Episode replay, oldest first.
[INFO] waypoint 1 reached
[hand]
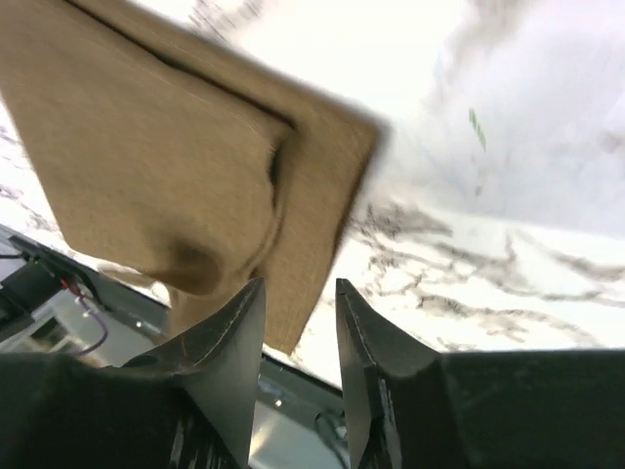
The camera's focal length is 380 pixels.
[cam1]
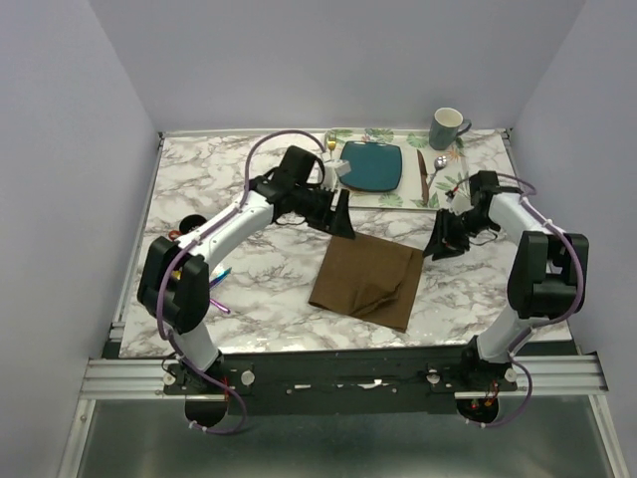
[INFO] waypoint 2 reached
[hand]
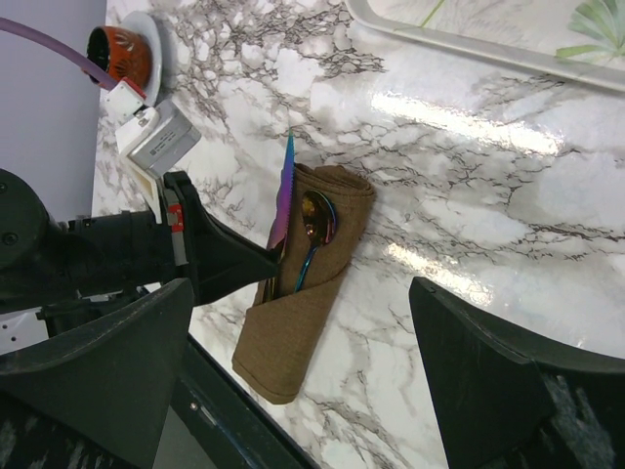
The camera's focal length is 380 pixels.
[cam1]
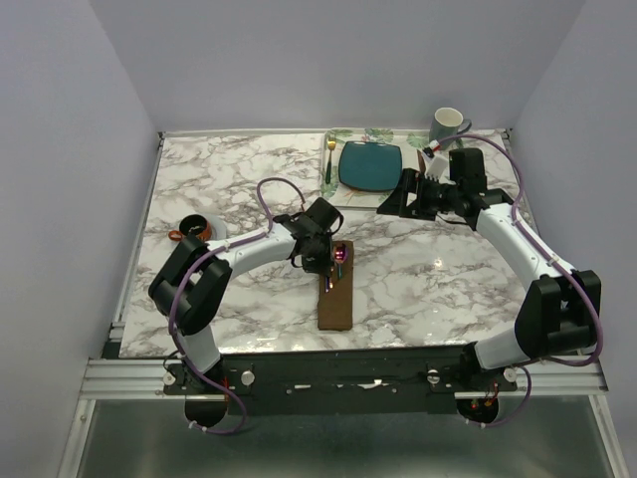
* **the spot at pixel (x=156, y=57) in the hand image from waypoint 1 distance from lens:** 175 mm
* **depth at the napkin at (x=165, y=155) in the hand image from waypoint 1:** 231 mm
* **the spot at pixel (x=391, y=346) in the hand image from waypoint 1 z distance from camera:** 83 mm
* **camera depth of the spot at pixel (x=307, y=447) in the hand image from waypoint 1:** 510 mm
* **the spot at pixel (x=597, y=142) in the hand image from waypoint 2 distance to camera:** 221 mm
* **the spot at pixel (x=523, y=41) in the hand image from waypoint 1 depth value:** 109 mm
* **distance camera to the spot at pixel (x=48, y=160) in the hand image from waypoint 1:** 296 mm
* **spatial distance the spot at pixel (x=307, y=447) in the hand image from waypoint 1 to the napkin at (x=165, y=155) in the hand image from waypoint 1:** 440 mm
